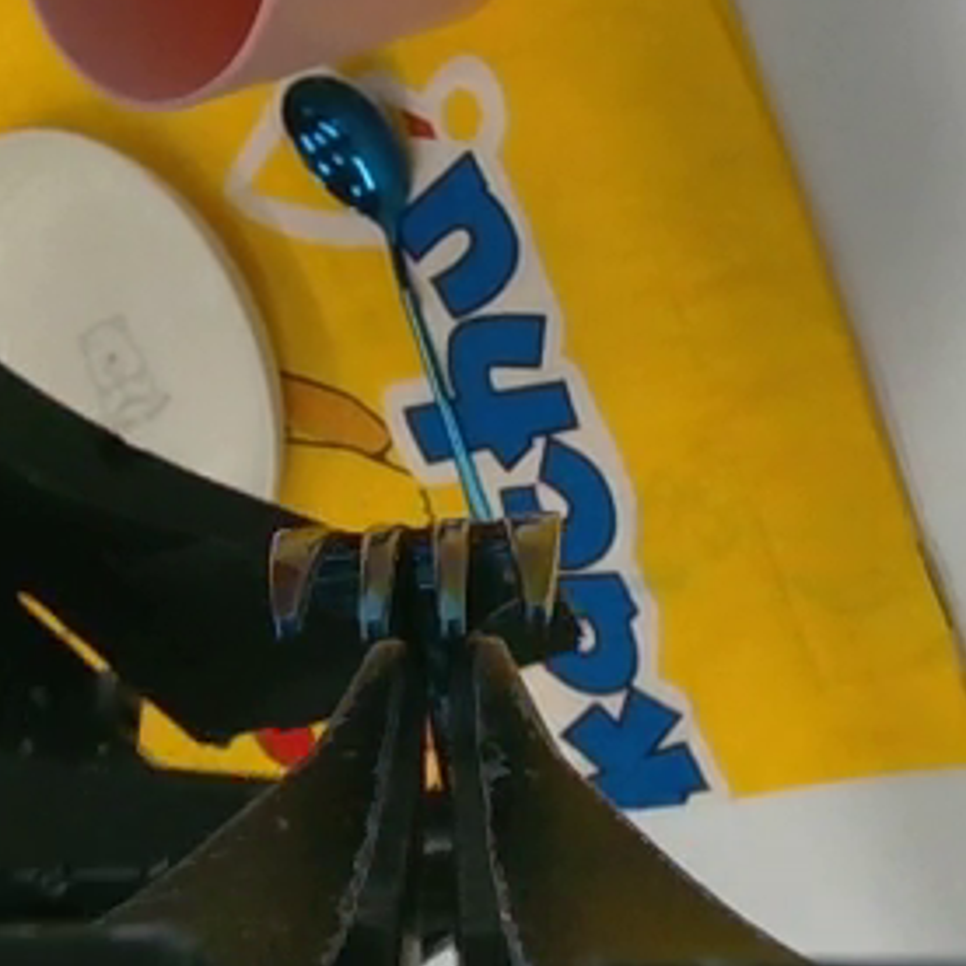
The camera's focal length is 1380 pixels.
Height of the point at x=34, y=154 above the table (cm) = 2.0
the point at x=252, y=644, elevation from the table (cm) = 22.5
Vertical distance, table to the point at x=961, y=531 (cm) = 0.0
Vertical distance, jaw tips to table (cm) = 26.9
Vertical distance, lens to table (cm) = 37.9
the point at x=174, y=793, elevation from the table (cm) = 26.8
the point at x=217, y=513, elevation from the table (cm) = 22.9
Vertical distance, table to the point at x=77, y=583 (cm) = 24.3
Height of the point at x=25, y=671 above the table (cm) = 25.4
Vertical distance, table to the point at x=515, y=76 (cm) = 0.0
